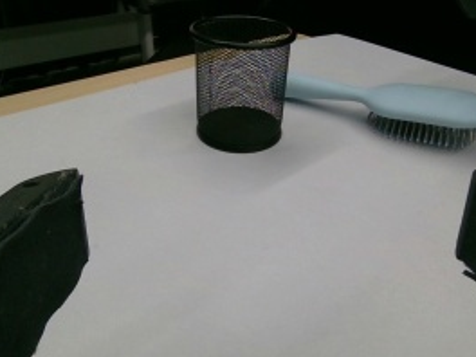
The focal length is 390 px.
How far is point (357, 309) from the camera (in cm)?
22.7
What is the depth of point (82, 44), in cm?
166.0
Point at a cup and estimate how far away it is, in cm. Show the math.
Position in the image: (231, 112)
Opposite edges: (242, 15), (242, 152)
Apparent size = 152 - 15 = 137 px
Actual size: about 12.8 cm
Depth = focal length * actual size / apparent size = 390 * 12.8 / 137 = 36.4 cm
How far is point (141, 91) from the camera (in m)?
0.457
